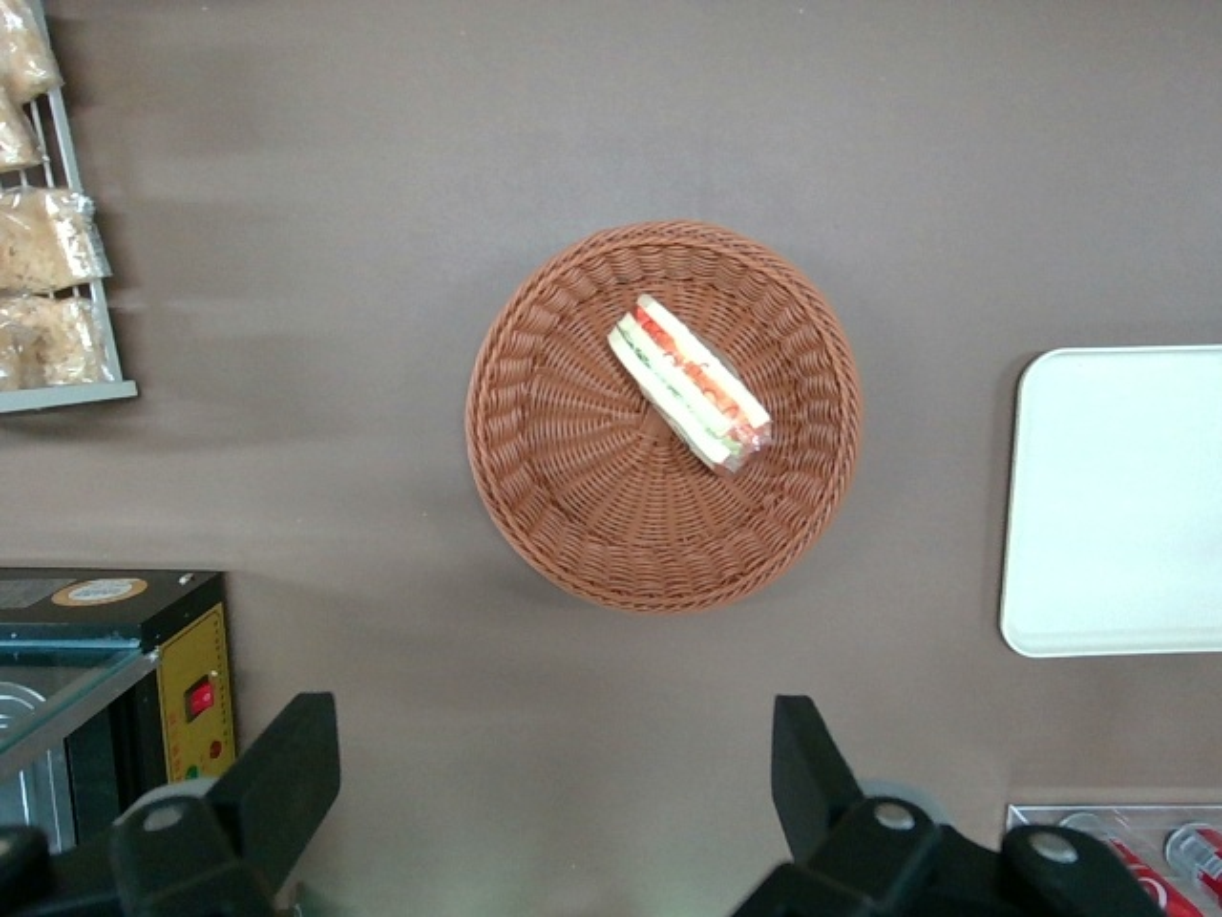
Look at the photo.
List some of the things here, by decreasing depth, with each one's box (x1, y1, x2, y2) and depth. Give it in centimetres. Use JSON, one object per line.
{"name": "white tray", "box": [1001, 346, 1222, 657], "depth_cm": 62.9}
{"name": "brown wicker basket", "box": [466, 222, 861, 613], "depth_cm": 59.7}
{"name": "gray metal rack", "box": [0, 0, 137, 413], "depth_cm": 55.0}
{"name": "packaged bread", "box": [0, 296, 113, 388], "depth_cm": 54.7}
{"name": "packaged bread", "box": [0, 185, 109, 292], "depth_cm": 53.9}
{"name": "packaged bread", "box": [0, 309, 31, 392], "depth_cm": 53.6}
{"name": "wrapped sandwich", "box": [607, 294, 771, 474], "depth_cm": 51.4}

